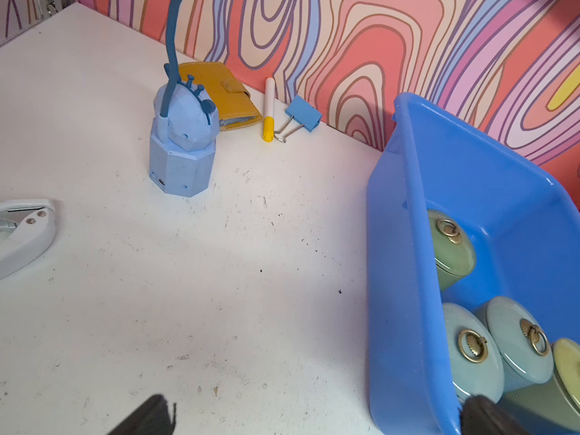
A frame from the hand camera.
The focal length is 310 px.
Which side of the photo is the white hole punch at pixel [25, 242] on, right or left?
left

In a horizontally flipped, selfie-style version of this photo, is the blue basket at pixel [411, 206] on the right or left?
left

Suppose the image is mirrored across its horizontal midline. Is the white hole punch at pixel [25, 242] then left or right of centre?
left

